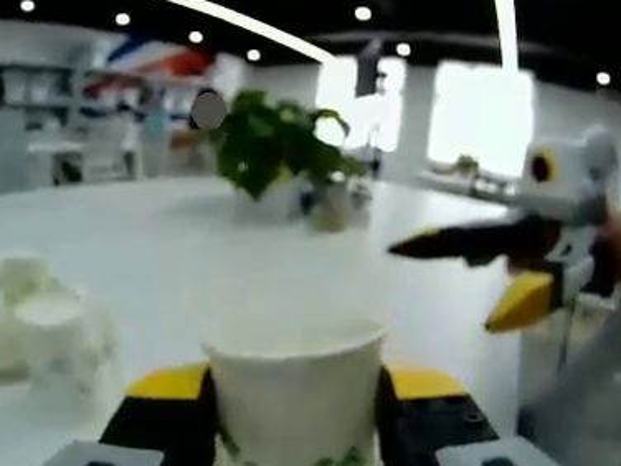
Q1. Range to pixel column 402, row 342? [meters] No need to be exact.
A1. Roughly 0.37 meters.

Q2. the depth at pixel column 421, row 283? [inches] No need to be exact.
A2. Somewhere near 22 inches.

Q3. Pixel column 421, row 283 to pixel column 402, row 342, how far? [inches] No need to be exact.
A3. Looks like 8 inches.

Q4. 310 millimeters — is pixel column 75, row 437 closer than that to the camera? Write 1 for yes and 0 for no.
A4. 1

